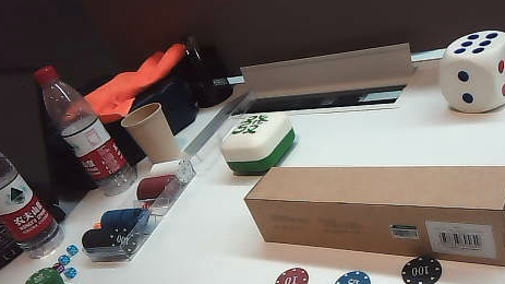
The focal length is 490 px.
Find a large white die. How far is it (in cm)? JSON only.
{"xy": [480, 71], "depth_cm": 63.0}
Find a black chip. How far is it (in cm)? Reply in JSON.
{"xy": [420, 272], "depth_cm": 48.3}
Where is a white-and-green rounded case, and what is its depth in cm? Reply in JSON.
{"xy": [257, 142], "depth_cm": 71.4}
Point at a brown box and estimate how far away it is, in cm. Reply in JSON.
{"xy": [388, 213], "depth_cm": 48.2}
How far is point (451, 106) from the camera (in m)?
0.709
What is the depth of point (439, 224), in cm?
45.9
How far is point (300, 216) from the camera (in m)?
0.550
